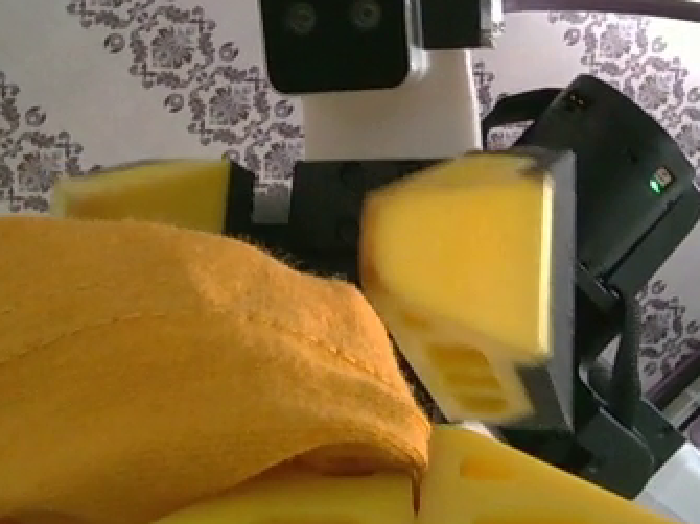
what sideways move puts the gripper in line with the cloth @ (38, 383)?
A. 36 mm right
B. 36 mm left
B

